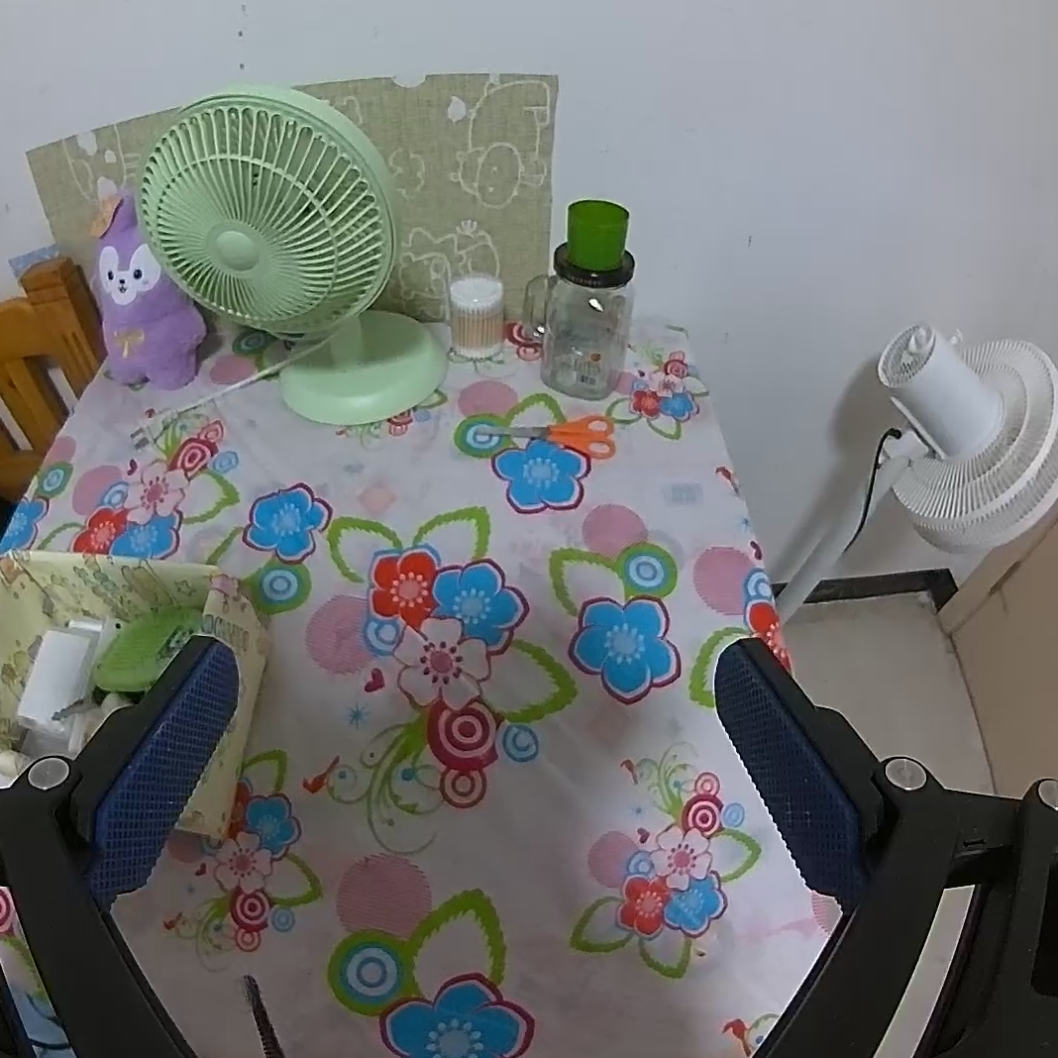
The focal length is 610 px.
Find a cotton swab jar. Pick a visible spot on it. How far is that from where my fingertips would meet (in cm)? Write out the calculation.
Where the fingertips would meet: at (479, 642), depth ≈ 12.9 cm
Cotton swab jar: at (476, 321), depth ≈ 60.2 cm
Forward = object depth - fingertip depth = 60.2 - 12.9 = 47.3 cm
Right of the fingertips ≈ 0.1 cm
Down from the fingertips ≈ -19.0 cm
Distance = √(forward² + right² + down²) = √(47.3² + 0.1² + (-19.0)²) = 51.0 cm
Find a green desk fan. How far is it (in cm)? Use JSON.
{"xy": [267, 214], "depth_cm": 36.9}
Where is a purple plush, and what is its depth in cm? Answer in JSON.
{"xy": [152, 321], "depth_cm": 57.2}
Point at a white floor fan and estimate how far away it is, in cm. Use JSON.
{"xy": [983, 464], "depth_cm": 52.5}
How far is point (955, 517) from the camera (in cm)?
54.2
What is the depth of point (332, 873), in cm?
31.0
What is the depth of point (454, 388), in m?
0.608
